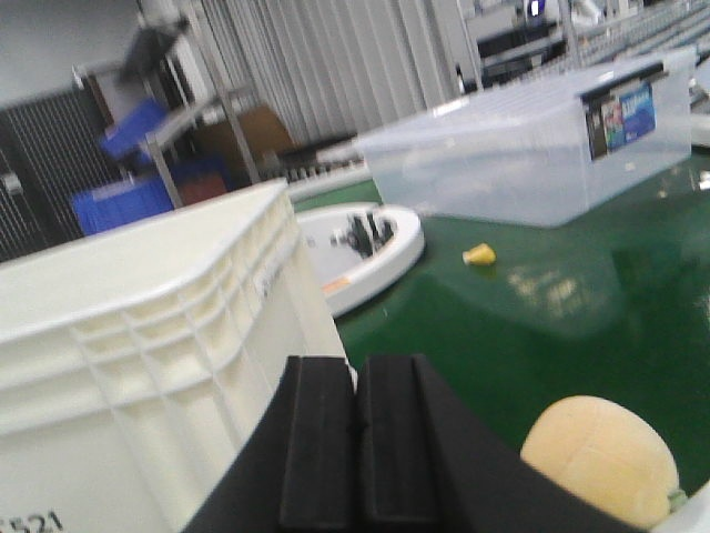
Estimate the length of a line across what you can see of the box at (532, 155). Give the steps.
Physical size ≈ 61.1 cm
Edge pixels: (378, 189), (689, 121)
Size in pixels = √((689 − 378)² + (189 − 121)²) = 318 px
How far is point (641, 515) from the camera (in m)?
0.275
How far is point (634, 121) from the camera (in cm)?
85.0
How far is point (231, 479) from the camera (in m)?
0.082
